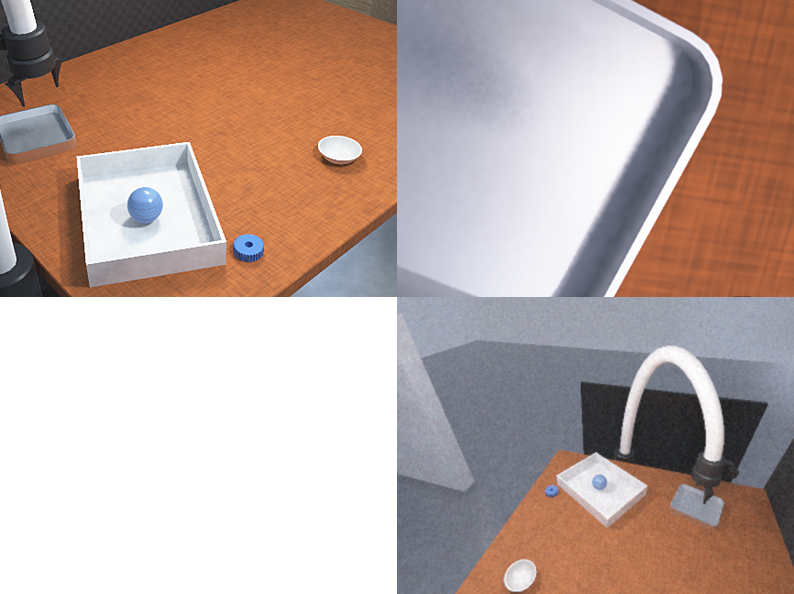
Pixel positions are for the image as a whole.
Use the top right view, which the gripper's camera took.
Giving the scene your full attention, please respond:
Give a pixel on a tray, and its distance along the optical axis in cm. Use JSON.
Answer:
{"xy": [468, 141], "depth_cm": 16.7}

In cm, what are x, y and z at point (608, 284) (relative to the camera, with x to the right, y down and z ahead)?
(0.4, 5.1, 17.2)

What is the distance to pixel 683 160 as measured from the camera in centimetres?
16.3

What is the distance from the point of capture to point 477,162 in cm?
16.9

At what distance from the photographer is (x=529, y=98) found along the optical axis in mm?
167

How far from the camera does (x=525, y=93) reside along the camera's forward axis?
0.545ft

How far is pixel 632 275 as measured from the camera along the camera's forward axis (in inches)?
7.64

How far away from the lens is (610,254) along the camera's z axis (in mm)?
182

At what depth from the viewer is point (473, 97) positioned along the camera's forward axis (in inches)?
6.42

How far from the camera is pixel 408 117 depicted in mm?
161
